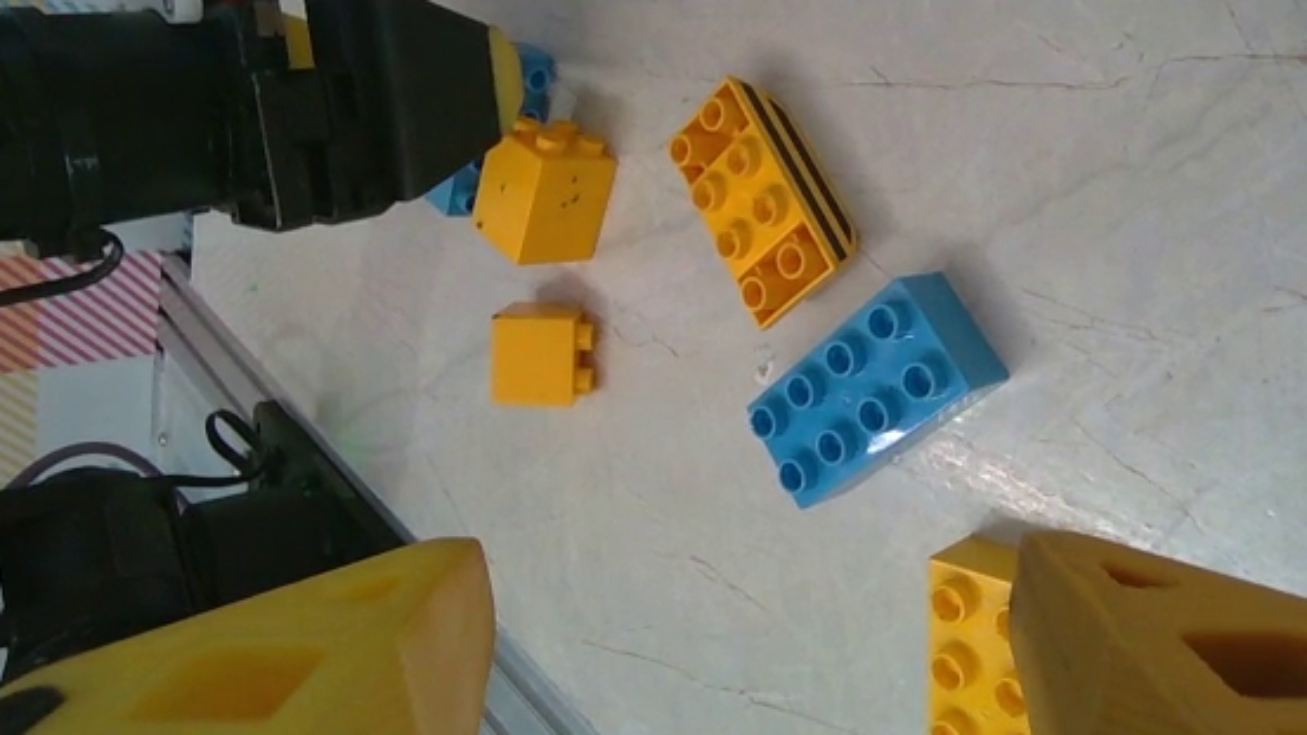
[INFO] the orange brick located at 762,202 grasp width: 3.5 centimeters
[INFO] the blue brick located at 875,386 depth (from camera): 22.6 centimeters
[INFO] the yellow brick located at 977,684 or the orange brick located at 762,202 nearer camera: The yellow brick
